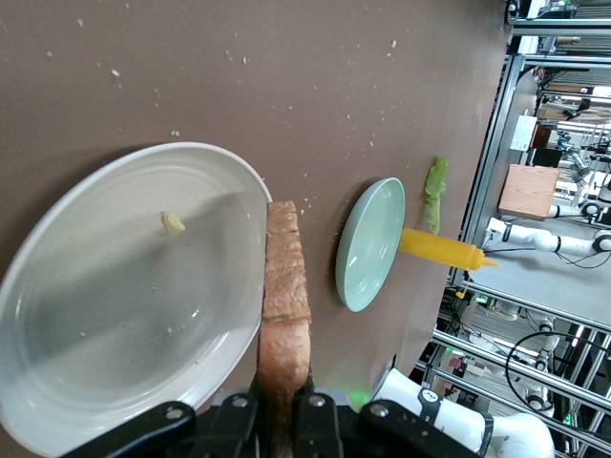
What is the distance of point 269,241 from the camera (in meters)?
0.181

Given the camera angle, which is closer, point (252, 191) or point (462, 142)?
point (252, 191)

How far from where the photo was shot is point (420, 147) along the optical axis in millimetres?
678

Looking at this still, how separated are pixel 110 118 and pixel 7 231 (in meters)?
0.073

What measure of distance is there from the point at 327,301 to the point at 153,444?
416mm

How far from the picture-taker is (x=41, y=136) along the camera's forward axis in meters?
0.170

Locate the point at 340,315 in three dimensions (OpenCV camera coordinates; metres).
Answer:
(0.048, 0.125, 0.564)

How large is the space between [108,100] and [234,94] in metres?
0.092

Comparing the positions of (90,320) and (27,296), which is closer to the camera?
(27,296)

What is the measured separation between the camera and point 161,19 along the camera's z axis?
0.663ft

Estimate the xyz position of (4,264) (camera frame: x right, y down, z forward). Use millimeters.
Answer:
(-142, 15, 171)

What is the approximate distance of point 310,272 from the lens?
0.438 m

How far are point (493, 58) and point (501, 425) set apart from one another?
97.2cm

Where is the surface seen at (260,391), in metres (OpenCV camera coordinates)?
(-0.017, 0.055, 0.127)

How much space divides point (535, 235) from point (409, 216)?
218.3 centimetres

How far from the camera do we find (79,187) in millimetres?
174

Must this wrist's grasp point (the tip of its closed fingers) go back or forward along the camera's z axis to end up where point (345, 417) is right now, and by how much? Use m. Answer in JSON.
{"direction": "back", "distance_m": 0.049}

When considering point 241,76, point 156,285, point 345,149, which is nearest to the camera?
point 156,285

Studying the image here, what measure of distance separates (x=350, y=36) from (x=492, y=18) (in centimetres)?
73.7

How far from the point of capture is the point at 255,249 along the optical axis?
0.305m

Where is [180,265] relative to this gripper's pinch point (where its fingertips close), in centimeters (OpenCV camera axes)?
(-7.8, -4.0, 9.0)

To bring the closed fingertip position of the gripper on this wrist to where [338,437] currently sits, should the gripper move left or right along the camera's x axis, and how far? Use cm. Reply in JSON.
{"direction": "right", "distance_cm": 1.8}

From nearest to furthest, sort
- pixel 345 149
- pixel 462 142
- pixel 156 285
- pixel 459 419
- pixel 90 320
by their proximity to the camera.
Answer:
pixel 90 320 < pixel 156 285 < pixel 345 149 < pixel 459 419 < pixel 462 142

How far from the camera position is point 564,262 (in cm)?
248.2

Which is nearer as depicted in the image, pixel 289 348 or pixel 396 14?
pixel 289 348

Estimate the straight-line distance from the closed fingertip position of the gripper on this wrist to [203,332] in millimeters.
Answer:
147

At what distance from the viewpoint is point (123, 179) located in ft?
0.654
